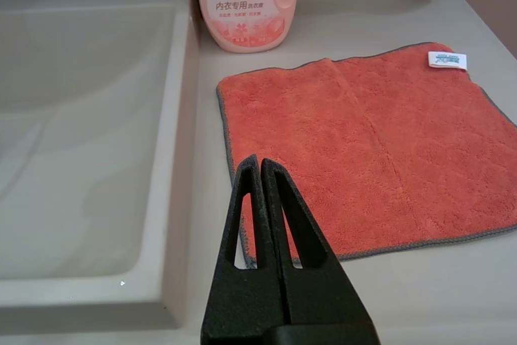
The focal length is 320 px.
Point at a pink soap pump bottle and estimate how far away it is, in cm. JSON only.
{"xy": [247, 22], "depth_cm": 33.9}
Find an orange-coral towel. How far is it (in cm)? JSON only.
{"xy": [377, 151], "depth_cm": 29.0}
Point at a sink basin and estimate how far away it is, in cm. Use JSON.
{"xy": [42, 200], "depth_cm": 32.7}
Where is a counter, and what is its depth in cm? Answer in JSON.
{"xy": [443, 286], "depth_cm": 23.1}
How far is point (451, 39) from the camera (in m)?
0.38
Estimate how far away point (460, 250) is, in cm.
24.4
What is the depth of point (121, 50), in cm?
36.9
